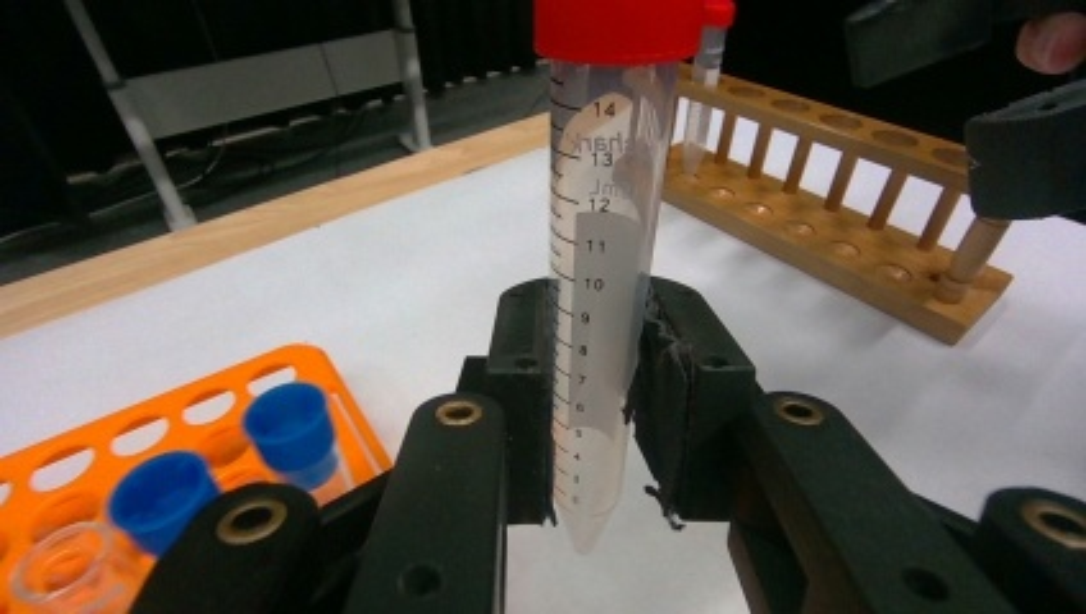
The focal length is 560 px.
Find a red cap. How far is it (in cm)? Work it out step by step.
Location: (628, 31)
Edge pixels: (536, 33), (700, 33)
Size in the image = 700 - 536 = 164 px
Real size ≈ 1.8 cm
Depth = focal length · real size / size in the image = 560 · 1.8 / 164 = 6.1 cm
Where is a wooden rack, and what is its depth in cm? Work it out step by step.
Location: (928, 285)
Edge pixels: (801, 267), (874, 120)
Size in the image = √((874 - 801)² + (267 - 120)²) = 164 px
Real size ≈ 8.9 cm
Depth = focal length · real size / size in the image = 560 · 8.9 / 164 = 30.4 cm
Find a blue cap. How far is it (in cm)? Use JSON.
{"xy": [167, 489], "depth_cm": 10.0}
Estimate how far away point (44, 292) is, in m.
0.358
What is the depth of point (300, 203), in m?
0.446
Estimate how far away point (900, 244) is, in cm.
33.9
